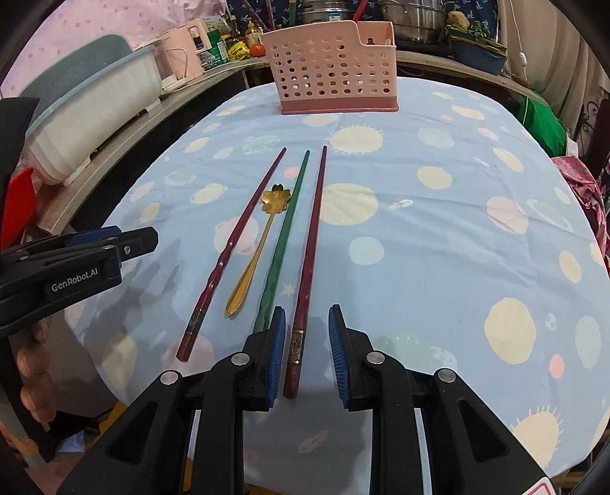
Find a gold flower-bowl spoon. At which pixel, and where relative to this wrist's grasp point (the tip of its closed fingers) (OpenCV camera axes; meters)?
(276, 201), offset (-0.027, -0.083, 0.070)

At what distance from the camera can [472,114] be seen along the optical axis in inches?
10.49

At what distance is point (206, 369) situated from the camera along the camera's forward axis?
0.131m

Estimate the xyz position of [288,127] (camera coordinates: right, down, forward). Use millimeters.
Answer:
(-25, -179, 295)

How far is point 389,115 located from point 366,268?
24.6 cm

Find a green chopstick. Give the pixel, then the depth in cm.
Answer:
[284, 235], 18.0 cm

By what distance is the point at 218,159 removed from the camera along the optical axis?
0.920 feet

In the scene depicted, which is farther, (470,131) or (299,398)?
(470,131)

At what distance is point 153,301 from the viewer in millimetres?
170

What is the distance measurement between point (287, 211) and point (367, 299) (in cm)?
9.8

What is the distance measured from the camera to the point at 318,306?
0.145m

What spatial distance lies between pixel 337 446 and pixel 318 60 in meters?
0.399

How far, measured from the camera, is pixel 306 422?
4.15 inches

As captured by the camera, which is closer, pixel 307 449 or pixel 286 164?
pixel 307 449

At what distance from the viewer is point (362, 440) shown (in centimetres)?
9.4

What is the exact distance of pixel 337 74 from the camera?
0.256 metres

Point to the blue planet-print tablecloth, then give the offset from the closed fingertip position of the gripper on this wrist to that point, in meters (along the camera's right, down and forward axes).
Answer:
(418, 229), offset (0.083, -0.057, 0.034)

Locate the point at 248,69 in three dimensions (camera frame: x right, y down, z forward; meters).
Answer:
(-0.203, -0.652, 0.617)

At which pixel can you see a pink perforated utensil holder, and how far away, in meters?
(335,63), 0.242 meters

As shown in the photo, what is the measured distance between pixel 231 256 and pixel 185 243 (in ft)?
0.193

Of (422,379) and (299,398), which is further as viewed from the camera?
(299,398)
